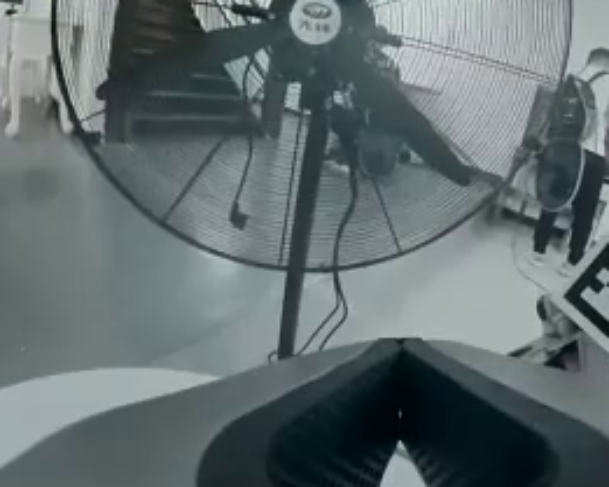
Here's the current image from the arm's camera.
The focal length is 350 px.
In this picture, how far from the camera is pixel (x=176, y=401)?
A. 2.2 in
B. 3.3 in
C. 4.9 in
B
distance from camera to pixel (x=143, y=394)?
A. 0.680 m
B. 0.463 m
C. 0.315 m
C
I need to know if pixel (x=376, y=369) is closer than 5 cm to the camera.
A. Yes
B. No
B
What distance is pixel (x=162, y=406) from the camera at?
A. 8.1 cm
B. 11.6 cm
A
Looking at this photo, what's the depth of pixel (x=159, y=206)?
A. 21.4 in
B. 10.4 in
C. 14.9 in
A
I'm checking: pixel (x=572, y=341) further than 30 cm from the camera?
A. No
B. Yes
A
